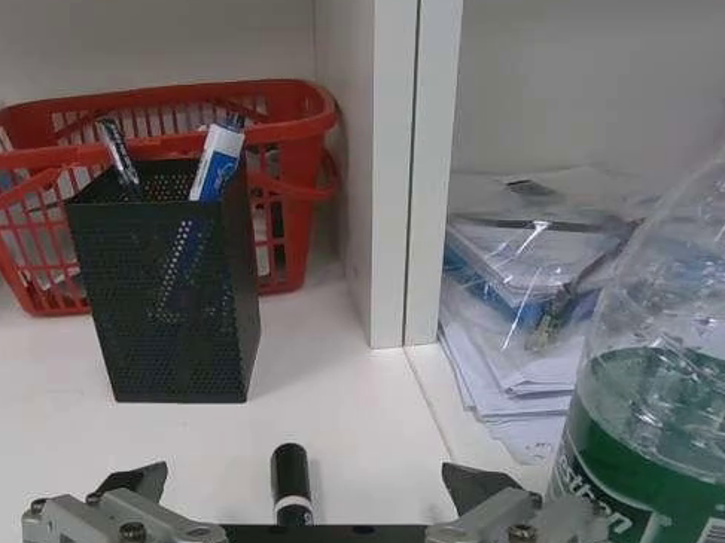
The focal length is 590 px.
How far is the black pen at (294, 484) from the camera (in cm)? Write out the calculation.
Real size ~ 1.5 cm
Endpoints: (271, 486), (308, 483)
Size in the image = sqrt((308 - 271)**2 + (486 - 483)**2) = 37 px
Distance from the camera = focal length * real size / size in the image = 590 * 1.5 / 37 = 23.9 cm
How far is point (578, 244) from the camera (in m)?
0.325
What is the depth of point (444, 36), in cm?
25.0
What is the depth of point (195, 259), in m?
0.260
